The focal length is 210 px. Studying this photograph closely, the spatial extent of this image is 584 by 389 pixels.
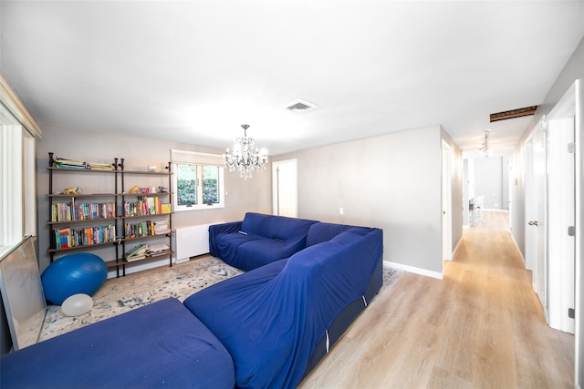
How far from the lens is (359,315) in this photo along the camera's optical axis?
7.63 feet

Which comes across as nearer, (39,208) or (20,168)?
(20,168)

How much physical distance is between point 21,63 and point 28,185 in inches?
69.3

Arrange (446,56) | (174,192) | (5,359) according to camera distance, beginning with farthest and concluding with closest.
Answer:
(174,192)
(446,56)
(5,359)

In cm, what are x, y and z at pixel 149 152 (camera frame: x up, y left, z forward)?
(78, 267, 388)

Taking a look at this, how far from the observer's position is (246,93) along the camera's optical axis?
212 centimetres

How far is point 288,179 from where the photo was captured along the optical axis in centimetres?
571

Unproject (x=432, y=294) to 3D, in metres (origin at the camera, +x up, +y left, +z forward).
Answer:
(-1.33, -1.86, 2.75)

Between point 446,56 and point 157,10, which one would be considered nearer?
point 157,10

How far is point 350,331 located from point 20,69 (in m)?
3.67

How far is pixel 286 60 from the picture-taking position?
62.9 inches

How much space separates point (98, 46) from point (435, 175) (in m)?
4.06

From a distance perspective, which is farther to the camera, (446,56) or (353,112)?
(353,112)

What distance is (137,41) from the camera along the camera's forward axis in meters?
1.38

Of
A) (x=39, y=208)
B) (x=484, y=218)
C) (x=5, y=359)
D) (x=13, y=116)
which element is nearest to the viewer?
(x=5, y=359)

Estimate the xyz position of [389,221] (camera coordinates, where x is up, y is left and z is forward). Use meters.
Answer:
(-0.50, -1.76, 3.77)

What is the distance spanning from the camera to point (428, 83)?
6.46ft

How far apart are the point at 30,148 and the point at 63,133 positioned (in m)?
0.65

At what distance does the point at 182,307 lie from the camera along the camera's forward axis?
64.2 inches

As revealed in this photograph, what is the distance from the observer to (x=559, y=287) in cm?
198

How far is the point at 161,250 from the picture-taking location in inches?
149

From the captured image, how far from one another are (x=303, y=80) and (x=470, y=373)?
2.73 m

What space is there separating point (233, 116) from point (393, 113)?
83.5 inches
